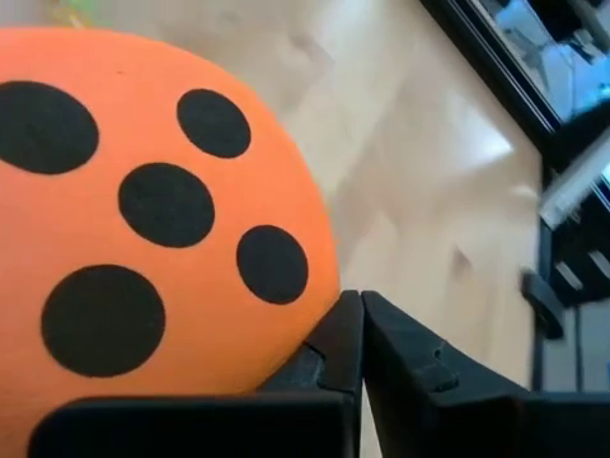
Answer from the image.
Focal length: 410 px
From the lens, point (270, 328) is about 84 millimeters away.
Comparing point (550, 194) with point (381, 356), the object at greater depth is point (550, 194).
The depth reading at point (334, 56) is 218 millimeters.
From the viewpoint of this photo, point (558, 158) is 335 millimeters away.
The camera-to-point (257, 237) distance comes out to 89 millimeters.
